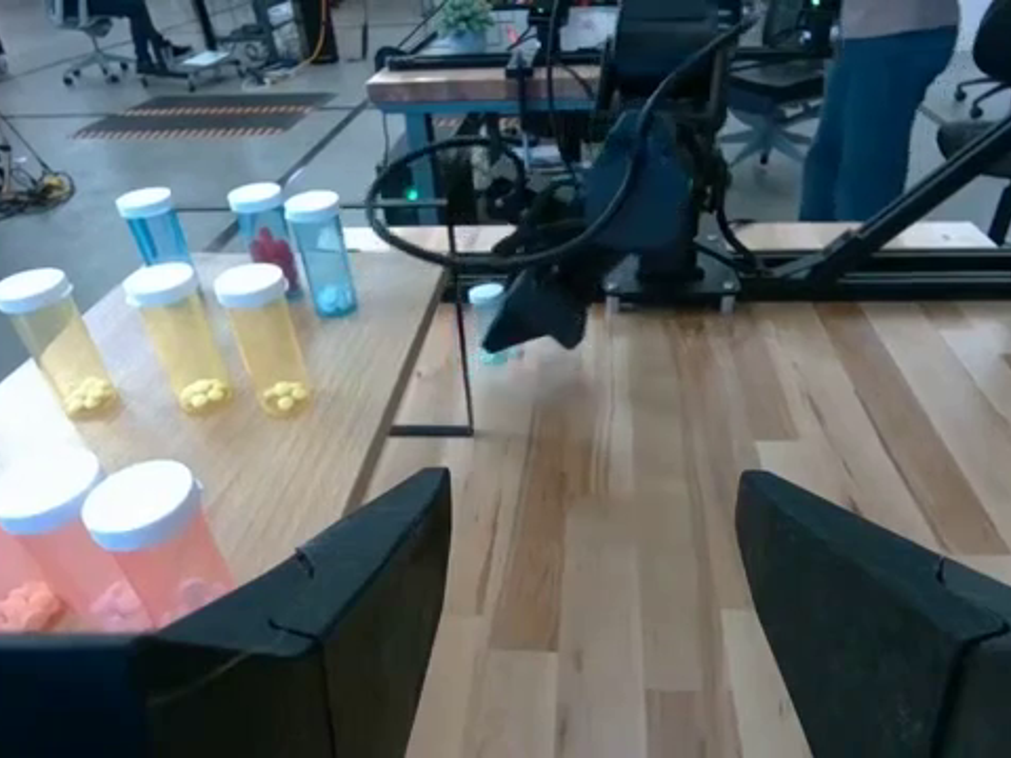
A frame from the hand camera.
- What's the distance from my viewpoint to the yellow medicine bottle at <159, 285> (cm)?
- 27.2cm
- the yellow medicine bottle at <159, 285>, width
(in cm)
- 2.4cm
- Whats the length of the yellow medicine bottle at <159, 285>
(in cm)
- 6.5cm
